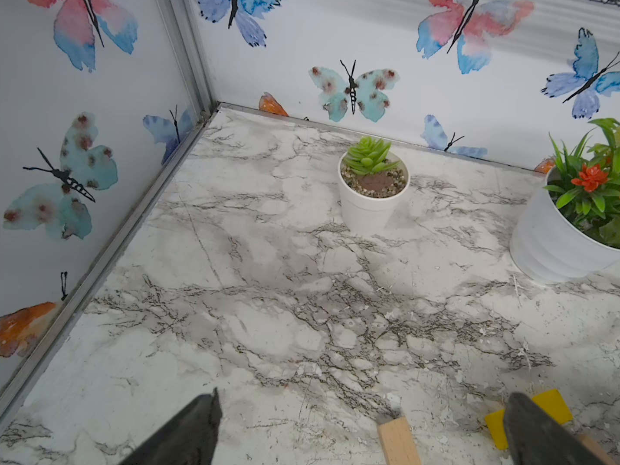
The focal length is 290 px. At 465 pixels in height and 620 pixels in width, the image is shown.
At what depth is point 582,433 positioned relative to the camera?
0.894 ft

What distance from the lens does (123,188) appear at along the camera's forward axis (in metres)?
0.488

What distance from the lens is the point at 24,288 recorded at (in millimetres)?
382

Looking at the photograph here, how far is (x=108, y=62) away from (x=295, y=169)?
267mm

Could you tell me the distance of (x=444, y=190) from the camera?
464mm

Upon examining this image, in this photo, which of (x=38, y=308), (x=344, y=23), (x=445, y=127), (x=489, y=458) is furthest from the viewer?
(x=445, y=127)

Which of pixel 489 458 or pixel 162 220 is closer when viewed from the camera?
pixel 489 458

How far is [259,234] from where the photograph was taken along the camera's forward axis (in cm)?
41.7

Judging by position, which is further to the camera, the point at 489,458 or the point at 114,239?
the point at 114,239

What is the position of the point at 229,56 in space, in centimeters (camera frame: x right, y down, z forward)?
(-13.4, -28.3, 53.7)

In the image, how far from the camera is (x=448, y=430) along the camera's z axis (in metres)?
0.283

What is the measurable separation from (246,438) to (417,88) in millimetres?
516

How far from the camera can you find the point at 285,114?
1.931ft

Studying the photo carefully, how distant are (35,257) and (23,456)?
19.5 centimetres

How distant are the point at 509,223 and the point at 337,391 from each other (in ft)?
1.172

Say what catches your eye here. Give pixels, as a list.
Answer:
- yellow block [552,404]

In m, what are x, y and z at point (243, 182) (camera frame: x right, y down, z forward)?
(-0.098, -0.070, 0.468)

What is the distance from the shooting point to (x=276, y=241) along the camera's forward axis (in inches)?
16.17
